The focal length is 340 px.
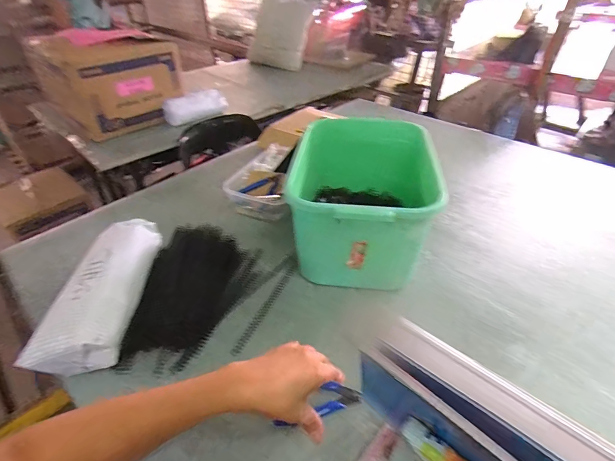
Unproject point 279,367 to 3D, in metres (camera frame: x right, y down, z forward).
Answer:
(-0.028, 0.138, 0.343)

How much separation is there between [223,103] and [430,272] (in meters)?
1.461

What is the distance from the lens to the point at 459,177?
863 millimetres

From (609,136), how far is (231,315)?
2.387 meters

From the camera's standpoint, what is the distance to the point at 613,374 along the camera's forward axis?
0.486 meters

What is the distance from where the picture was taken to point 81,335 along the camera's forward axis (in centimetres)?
45.0

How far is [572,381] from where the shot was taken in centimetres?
48.0

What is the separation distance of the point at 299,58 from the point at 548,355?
261.9 cm

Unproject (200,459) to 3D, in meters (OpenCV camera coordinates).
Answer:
(-0.127, 0.272, 0.406)

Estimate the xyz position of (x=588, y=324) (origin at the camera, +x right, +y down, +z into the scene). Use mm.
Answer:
(450, 151, 546)

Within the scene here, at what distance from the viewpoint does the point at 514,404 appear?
0.276m

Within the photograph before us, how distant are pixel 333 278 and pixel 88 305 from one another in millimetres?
378

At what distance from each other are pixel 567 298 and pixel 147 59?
1775 mm

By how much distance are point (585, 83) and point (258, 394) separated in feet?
7.556

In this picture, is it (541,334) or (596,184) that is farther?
(596,184)

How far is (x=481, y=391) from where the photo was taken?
0.937 feet

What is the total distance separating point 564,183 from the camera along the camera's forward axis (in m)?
0.912

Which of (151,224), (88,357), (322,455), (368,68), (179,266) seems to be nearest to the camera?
(322,455)

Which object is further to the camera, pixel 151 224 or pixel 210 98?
pixel 210 98

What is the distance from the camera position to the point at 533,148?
113.1 cm

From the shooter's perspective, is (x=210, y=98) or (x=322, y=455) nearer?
(x=322, y=455)

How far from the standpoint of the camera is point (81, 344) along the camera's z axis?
0.439 m

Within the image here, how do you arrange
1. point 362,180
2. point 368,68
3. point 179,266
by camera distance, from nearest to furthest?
point 179,266, point 362,180, point 368,68
